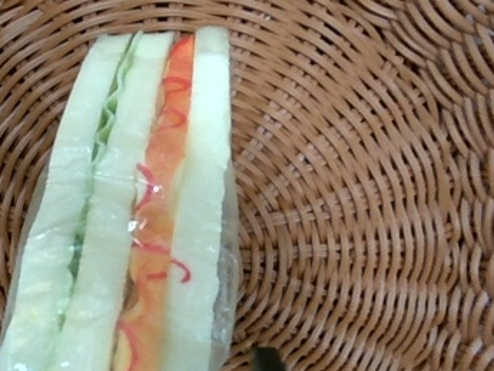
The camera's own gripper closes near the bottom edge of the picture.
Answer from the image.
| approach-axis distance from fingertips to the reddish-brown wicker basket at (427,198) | 1.9 inches |
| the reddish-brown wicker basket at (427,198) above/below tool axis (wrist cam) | 1.6 inches up |
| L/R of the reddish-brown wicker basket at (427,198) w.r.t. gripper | Right |
